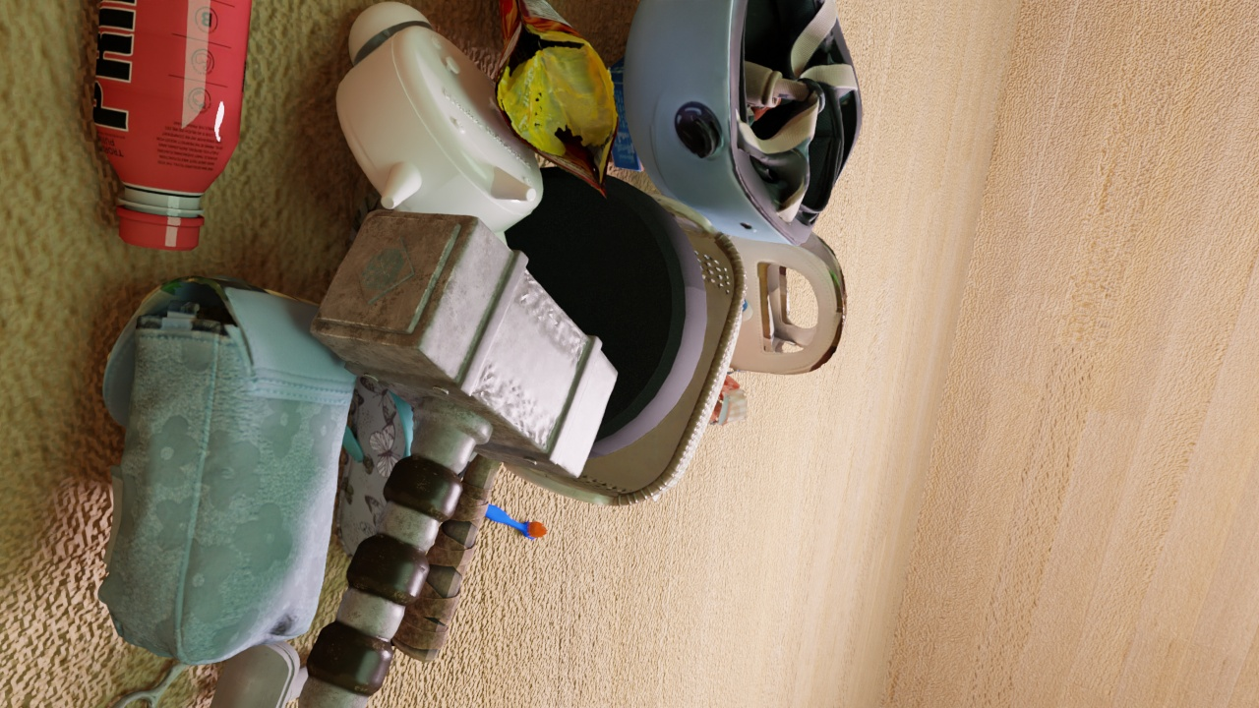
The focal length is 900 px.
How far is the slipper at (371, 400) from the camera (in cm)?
57.2
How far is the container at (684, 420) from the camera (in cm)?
75.7
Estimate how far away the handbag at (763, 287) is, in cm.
91.9
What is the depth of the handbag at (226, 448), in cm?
46.9
